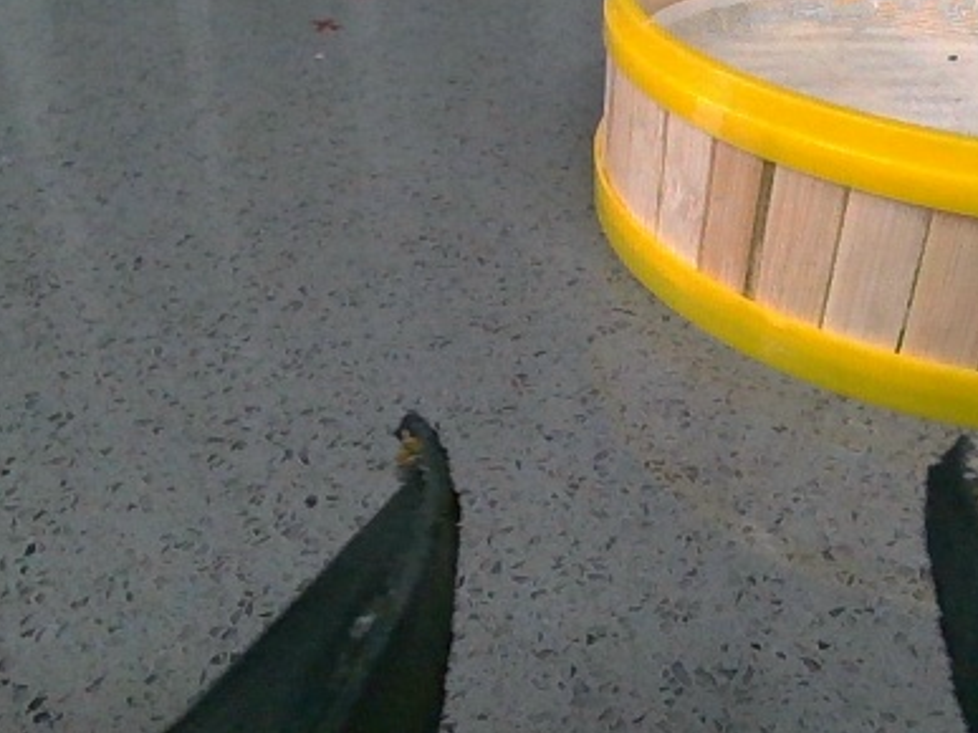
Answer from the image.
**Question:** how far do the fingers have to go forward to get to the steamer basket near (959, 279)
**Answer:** Close to 108 mm.

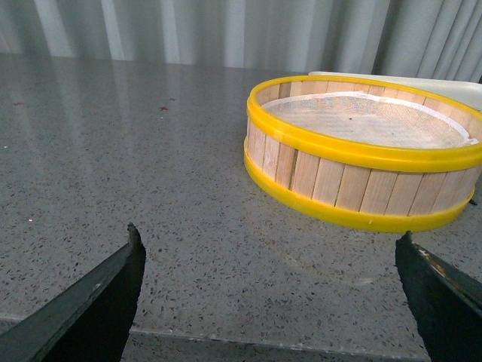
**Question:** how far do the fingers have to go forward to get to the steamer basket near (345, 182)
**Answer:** Close to 109 mm.

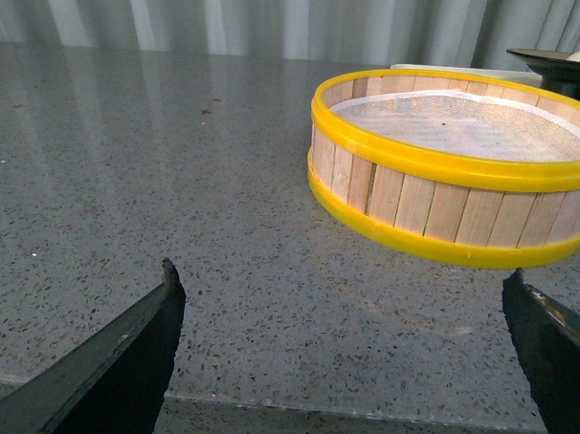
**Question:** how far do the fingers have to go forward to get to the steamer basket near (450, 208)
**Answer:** Close to 106 mm.

